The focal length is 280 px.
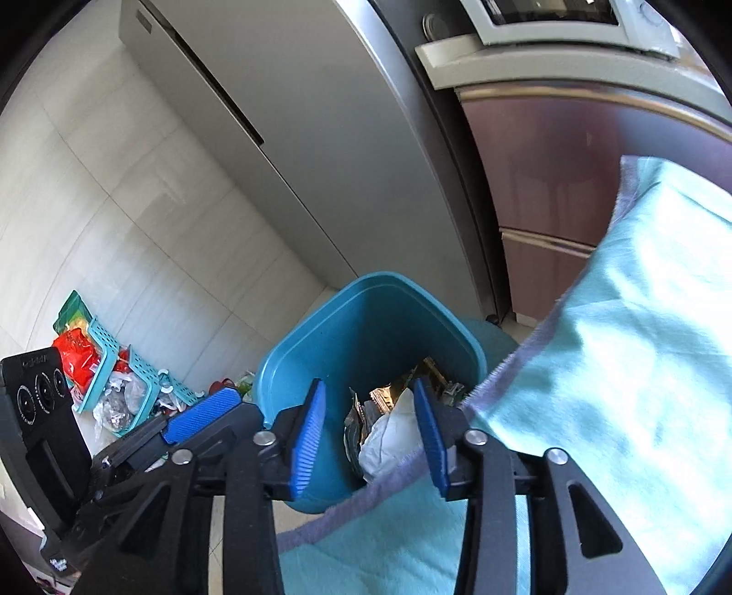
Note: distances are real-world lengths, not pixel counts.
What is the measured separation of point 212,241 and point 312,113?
82.7 centimetres

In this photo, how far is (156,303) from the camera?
37.84 inches

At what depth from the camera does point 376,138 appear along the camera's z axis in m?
0.427

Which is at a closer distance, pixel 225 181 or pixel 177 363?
pixel 225 181

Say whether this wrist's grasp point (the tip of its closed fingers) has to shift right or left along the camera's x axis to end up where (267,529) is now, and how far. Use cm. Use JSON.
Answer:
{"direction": "left", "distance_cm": 2.4}

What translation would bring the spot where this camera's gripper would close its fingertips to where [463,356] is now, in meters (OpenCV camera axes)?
(0.074, -0.006, 0.082)

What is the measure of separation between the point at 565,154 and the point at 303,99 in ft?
1.572

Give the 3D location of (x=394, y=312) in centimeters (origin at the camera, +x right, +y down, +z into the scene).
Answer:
(2.7, -0.5, 29.4)

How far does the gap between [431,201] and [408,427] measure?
415 millimetres

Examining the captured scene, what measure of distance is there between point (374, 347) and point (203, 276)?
3.481 feet

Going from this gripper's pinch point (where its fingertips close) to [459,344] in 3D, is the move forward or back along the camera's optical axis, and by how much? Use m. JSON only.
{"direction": "forward", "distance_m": 0.077}

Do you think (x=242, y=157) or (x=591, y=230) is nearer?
(x=591, y=230)

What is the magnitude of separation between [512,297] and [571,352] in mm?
667

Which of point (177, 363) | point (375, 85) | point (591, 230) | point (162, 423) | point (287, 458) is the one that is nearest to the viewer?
point (287, 458)

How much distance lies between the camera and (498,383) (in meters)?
0.129

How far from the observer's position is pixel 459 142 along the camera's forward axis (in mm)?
432

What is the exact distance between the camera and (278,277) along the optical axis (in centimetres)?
130.1

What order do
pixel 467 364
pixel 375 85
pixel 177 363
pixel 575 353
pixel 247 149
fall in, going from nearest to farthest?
pixel 575 353 → pixel 467 364 → pixel 375 85 → pixel 247 149 → pixel 177 363

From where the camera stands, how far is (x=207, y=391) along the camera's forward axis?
1228mm

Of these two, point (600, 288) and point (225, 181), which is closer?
point (600, 288)

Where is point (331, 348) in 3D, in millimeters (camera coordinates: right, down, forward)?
(-41, 35, 314)

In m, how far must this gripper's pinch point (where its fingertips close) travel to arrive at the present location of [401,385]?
0.170

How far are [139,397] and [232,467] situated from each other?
1.114 m

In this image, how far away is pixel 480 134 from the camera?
0.384 m

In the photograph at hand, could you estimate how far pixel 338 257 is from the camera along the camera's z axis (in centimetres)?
101.0

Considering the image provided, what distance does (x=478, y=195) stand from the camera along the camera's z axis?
0.517m

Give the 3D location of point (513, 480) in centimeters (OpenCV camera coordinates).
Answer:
(3.8, 4.3, 5.8)
